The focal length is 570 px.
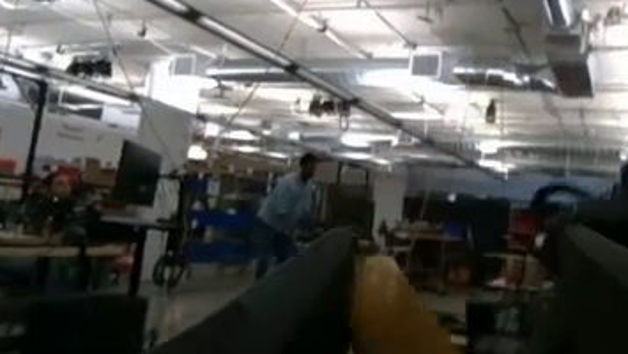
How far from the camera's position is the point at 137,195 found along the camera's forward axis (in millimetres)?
4464

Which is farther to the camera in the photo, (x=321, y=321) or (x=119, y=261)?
(x=119, y=261)

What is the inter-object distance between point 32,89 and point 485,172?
4112 mm

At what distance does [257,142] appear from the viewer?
19.845ft

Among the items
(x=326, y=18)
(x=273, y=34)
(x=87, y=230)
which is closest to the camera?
(x=87, y=230)

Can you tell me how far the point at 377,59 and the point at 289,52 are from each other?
85.0cm

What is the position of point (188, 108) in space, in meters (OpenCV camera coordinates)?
(-1.197, -0.672, 5.858)

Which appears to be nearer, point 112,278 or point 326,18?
point 112,278

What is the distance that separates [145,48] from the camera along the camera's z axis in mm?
5760

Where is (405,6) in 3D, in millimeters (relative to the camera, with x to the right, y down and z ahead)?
(740, -1378, 4523)

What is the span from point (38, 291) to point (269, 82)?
2995 millimetres

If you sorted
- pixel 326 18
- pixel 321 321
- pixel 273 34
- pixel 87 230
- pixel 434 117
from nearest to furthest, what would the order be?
pixel 321 321 < pixel 87 230 < pixel 326 18 < pixel 273 34 < pixel 434 117

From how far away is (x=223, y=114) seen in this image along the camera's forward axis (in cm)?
604.7

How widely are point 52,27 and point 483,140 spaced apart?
13.615ft

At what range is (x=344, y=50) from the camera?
555.6cm

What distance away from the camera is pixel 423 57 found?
537.6cm

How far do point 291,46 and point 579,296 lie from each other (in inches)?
221.14

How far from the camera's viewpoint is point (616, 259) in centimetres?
8.3

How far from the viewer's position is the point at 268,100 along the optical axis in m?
6.123

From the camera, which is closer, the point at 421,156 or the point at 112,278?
the point at 112,278

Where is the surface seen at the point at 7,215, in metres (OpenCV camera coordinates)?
(-1.879, 0.231, 3.941)

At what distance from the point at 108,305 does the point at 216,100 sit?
9.656ft

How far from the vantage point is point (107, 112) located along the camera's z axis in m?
5.484
